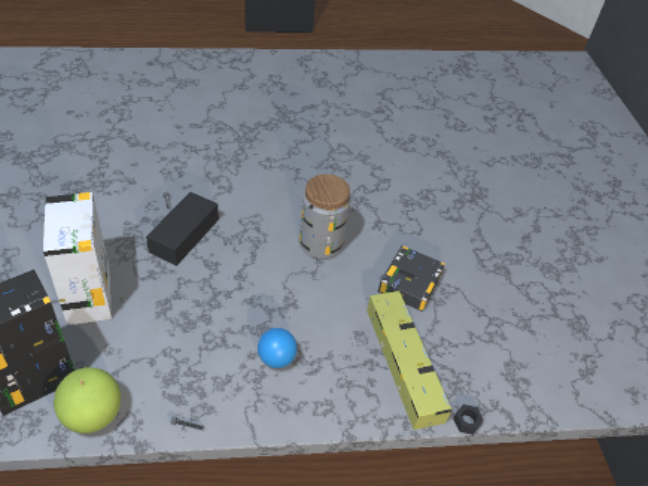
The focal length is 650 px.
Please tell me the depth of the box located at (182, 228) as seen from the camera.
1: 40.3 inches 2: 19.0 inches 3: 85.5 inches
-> 1
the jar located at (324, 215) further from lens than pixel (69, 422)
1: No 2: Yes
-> 2
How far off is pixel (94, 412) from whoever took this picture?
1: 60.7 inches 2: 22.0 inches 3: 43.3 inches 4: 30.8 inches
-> 4
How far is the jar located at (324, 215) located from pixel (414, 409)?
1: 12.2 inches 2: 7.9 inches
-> 1
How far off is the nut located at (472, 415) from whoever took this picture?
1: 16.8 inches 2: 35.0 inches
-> 2
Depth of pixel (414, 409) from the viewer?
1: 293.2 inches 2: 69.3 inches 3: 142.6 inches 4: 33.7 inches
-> 4
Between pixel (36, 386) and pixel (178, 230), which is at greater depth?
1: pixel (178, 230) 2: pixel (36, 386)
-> 1
